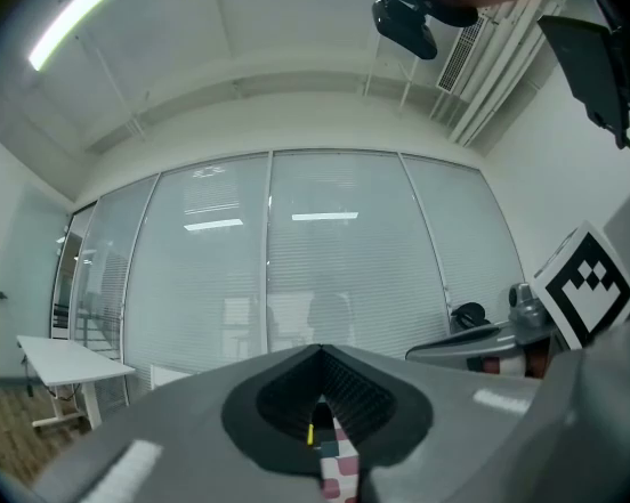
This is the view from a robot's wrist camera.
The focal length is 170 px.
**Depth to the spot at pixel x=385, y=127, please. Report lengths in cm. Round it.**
Around 137 cm.

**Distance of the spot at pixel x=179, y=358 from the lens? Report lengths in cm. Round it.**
It's 71 cm away.

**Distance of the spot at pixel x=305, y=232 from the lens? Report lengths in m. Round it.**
I'd estimate 0.98 m.

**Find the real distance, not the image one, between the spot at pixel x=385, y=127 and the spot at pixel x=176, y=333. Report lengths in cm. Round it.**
226 cm

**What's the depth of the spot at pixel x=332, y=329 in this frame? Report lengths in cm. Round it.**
That's 81 cm.

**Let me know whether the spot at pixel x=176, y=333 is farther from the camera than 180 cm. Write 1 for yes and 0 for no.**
0

